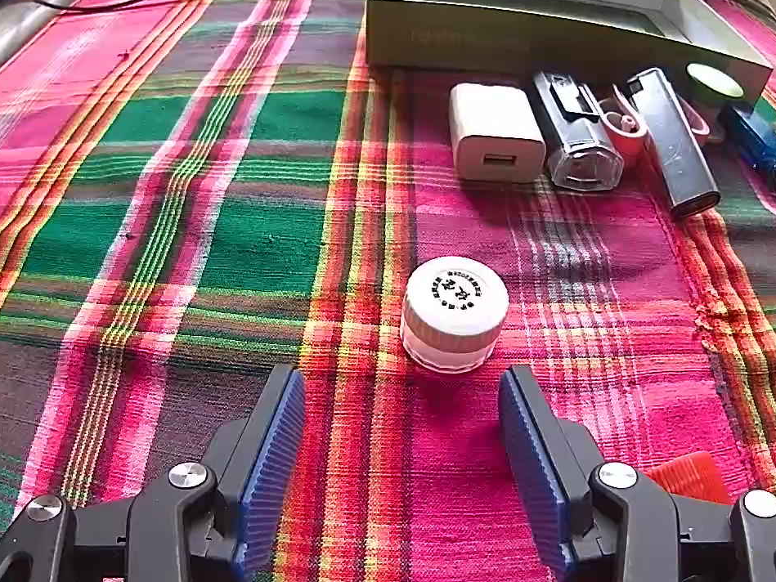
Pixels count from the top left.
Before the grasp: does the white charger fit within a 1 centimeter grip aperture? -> Nope
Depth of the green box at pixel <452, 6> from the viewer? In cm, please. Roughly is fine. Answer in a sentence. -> The green box at pixel <452, 6> sits about 21 centimeters away.
